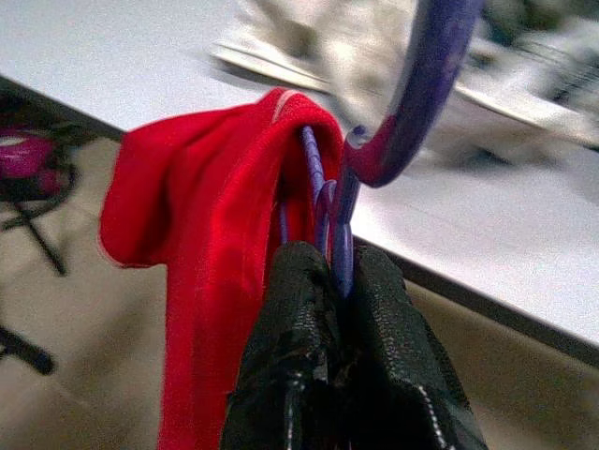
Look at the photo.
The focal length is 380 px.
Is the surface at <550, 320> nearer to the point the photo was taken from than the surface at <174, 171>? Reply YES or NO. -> YES
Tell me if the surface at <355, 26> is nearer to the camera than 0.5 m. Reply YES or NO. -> YES
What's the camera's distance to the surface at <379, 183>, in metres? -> 0.060 m
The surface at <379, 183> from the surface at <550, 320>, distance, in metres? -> 0.172 m
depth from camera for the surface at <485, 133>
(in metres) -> 0.235 m
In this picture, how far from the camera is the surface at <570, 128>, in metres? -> 0.229 m
